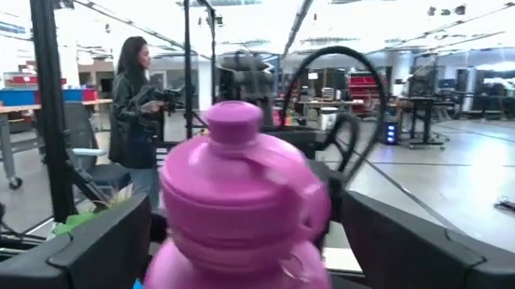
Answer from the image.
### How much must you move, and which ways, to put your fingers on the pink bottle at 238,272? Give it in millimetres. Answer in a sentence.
In gripper coordinates, the offset from the fingertips to the pink bottle at 238,272 is 6 mm left, 8 mm down and 26 mm back.

